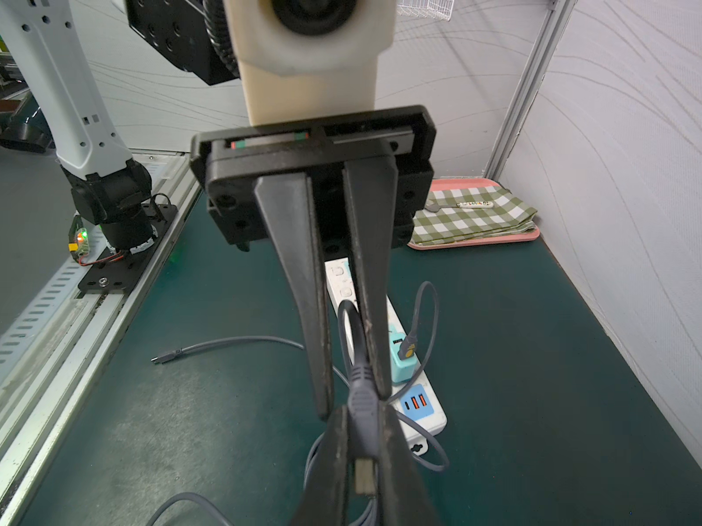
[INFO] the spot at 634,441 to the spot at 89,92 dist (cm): 78.7
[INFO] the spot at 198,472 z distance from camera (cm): 31.3
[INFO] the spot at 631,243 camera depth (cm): 48.3
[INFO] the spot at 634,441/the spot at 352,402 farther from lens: spot at 634,441
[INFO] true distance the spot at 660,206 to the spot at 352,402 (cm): 59.8
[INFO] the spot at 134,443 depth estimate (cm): 32.5
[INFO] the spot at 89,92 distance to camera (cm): 34.7
